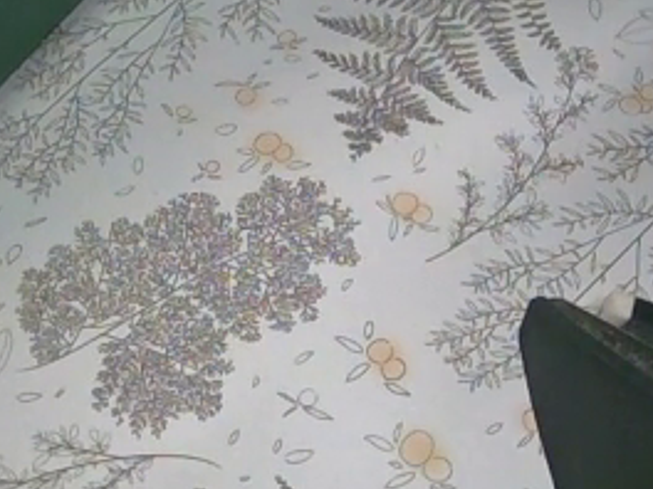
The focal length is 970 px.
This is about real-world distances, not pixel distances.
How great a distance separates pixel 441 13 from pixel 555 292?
132mm

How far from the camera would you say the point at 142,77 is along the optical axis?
400 mm

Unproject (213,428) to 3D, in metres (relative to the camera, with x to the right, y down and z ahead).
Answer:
(-0.040, 0.065, 0.343)

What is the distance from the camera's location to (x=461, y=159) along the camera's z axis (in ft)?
1.284

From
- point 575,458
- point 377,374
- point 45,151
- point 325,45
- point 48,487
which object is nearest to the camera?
point 575,458

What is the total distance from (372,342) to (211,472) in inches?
2.93

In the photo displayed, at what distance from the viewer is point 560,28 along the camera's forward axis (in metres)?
0.419

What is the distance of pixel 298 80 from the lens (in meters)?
0.403

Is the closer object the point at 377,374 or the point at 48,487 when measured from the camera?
the point at 48,487

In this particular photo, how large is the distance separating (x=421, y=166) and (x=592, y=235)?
0.230ft

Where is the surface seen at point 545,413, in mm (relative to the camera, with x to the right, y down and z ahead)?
(32, 25, 146)

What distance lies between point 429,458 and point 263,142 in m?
0.138

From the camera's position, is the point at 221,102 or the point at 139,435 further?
the point at 221,102

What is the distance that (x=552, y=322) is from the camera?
5.58 inches

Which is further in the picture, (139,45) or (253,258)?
(139,45)

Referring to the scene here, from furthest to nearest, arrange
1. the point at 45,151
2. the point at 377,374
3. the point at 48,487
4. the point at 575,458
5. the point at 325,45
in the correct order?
the point at 325,45, the point at 45,151, the point at 377,374, the point at 48,487, the point at 575,458

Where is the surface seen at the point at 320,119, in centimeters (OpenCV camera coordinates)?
(-0.3, -5.1, 39.5)

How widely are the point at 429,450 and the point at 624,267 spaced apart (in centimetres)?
10.4

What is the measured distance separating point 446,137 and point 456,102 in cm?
1.7

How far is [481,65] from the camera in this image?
41.0 cm

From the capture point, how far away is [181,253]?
0.369 metres

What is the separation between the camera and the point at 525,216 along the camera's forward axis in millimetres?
383

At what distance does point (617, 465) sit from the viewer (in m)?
0.118
